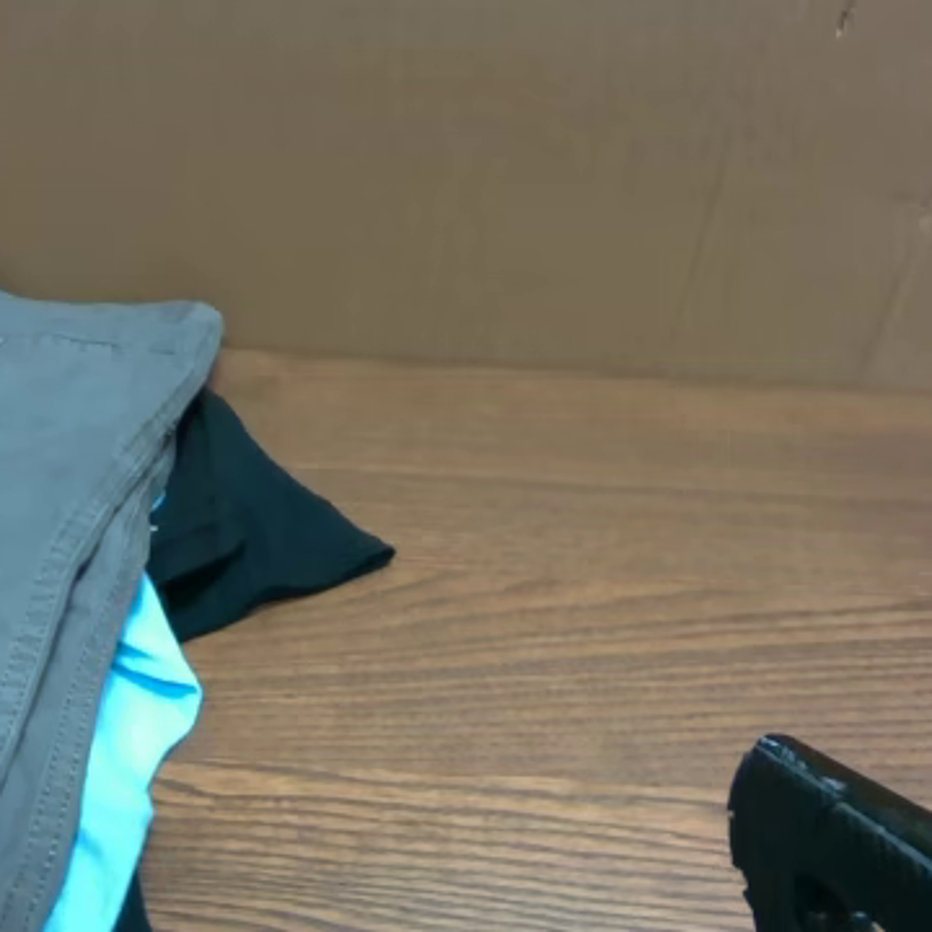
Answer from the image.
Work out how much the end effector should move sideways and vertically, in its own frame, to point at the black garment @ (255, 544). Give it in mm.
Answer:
42 mm left, then 136 mm down.
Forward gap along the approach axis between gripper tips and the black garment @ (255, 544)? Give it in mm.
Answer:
272 mm.
